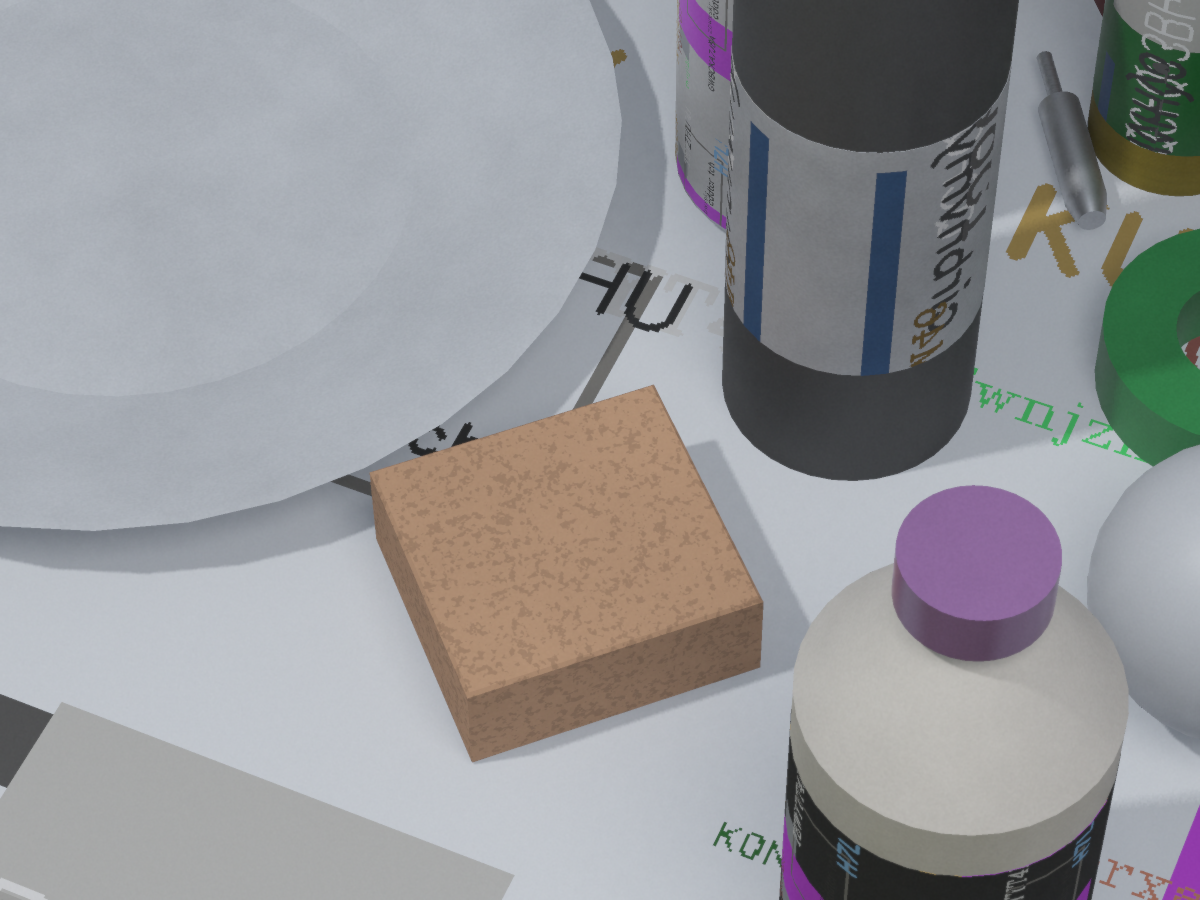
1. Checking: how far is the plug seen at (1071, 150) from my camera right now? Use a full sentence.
The distance between the lens and the plug seen at (1071, 150) is 879mm.
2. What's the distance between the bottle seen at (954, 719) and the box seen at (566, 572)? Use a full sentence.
The direct distance between the bottle seen at (954, 719) and the box seen at (566, 572) works out to 157mm.
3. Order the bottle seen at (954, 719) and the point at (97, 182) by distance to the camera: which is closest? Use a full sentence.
Of the bottle seen at (954, 719) and the point at (97, 182), the shallower in depth is the bottle seen at (954, 719).
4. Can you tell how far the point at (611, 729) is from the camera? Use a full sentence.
The estimated depth of the point at (611, 729) from the camera is 790mm.
